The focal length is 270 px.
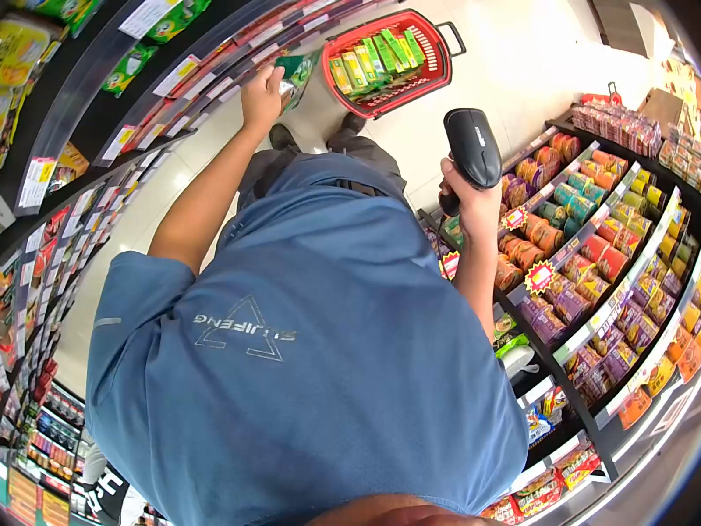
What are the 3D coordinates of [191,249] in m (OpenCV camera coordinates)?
(-0.204, -0.017, 0.303)

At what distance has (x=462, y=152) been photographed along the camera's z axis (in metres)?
0.28

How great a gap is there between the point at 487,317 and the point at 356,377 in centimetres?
30.4

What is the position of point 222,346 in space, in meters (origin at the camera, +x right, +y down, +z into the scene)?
(-0.082, 0.055, 0.155)

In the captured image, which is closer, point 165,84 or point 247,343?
point 247,343

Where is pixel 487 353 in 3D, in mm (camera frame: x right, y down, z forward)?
(130, 85, 221)

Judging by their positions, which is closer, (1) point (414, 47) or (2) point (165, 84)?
(2) point (165, 84)

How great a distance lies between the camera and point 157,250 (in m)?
0.29

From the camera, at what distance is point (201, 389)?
0.13 metres

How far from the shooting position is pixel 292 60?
347mm

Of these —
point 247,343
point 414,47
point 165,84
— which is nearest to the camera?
point 247,343

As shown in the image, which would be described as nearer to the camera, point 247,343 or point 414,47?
point 247,343

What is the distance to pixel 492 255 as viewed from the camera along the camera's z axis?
0.34 m

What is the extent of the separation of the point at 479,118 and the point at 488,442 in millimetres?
339

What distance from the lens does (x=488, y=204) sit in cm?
30.2

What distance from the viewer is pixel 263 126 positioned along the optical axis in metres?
0.37

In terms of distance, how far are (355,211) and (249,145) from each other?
8.36 inches

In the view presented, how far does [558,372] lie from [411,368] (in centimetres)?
76.5

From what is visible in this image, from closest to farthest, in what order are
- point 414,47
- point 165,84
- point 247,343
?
point 247,343 → point 165,84 → point 414,47

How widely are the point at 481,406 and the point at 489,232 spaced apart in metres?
0.22

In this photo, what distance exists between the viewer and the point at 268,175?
36.8 cm

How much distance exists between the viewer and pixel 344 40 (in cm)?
67.9

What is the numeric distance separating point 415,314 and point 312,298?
0.09 metres
